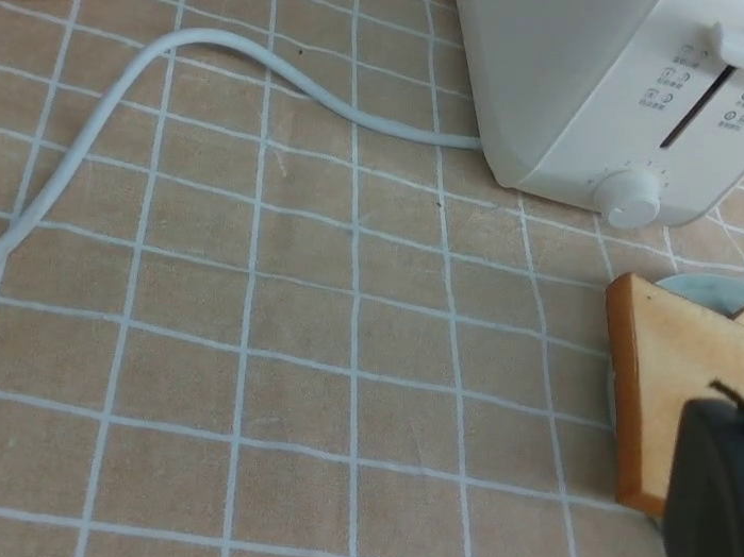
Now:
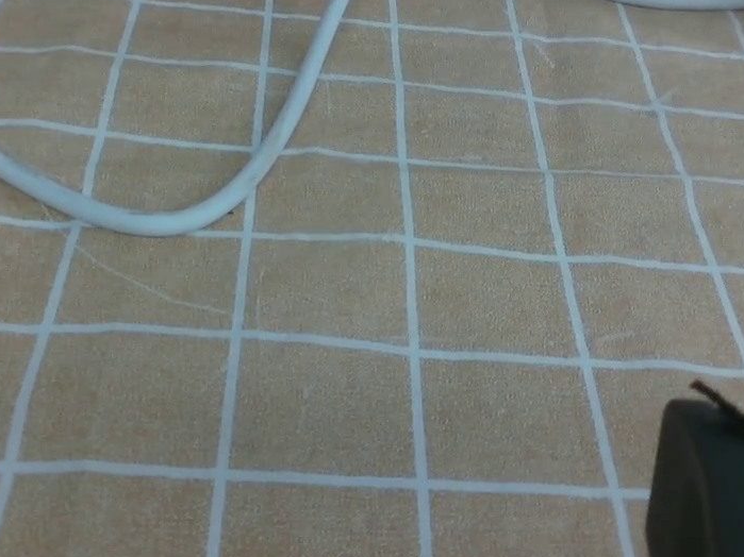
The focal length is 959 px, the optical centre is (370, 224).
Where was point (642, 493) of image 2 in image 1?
[246, 545]
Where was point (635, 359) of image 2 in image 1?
[272, 441]
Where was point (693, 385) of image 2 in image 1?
[306, 467]
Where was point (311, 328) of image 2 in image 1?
[28, 388]
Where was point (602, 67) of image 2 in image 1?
[323, 182]
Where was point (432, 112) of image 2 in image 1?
[174, 204]
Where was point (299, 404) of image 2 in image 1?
[5, 450]
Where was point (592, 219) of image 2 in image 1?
[275, 319]
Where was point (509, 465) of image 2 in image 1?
[155, 515]
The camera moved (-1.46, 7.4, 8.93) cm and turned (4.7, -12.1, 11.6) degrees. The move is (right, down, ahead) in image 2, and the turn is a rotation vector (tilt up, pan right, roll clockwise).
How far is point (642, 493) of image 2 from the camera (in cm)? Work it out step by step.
Same point in image 1: (246, 545)
Lens distortion: small
Corrected for the turn = (246, 545) rotated by (-4.7, 12.1, -11.6) degrees = (525, 634)
Disparity in y = 634 - 493 = 141 px
Pixels from centre = 634 - 224 = 410 px
Depth = (focal length * move down - pixels from centre * move ahead) / disparity = (959 * 7.4 - 410 * 8.93) / 141 = (7096.6 - 3661.3) / 141 = 3435.3 / 141 = 24.4 cm
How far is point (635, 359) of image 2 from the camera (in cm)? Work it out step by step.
Same point in image 1: (272, 441)
Lens distortion: small
Corrected for the turn = (272, 441) rotated by (-4.7, 12.1, -11.6) degrees = (529, 522)
Disparity in y = 522 - 359 = 163 px
Pixels from centre = 522 - 224 = 298 px
Depth = (focal length * move down - pixels from centre * move ahead) / disparity = (959 * 7.4 - 298 * 8.93) / 163 = (7096.6 - 2661.14) / 163 = 4435.46 / 163 = 27.2 cm
